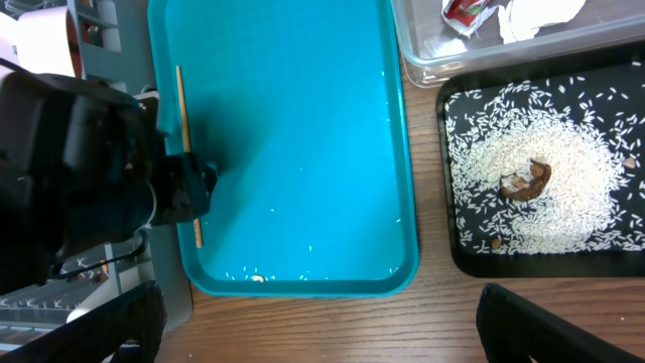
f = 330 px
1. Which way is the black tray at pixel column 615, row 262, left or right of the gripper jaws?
right
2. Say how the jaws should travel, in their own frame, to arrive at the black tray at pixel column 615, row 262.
Right: 26.6 cm; down: 11.8 cm; forward: 16.6 cm
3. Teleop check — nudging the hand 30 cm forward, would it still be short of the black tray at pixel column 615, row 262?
No
